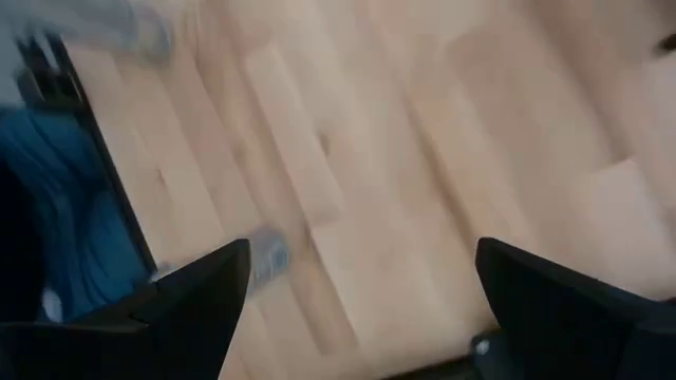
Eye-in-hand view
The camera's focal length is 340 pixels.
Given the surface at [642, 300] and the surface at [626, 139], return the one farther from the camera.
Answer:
surface at [626, 139]
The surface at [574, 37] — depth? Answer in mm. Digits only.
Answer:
276
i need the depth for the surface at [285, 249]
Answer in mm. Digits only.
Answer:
355
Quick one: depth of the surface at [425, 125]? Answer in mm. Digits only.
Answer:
311
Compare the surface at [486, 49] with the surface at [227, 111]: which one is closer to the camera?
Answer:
surface at [486, 49]
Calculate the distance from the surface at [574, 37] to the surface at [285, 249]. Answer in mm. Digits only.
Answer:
318
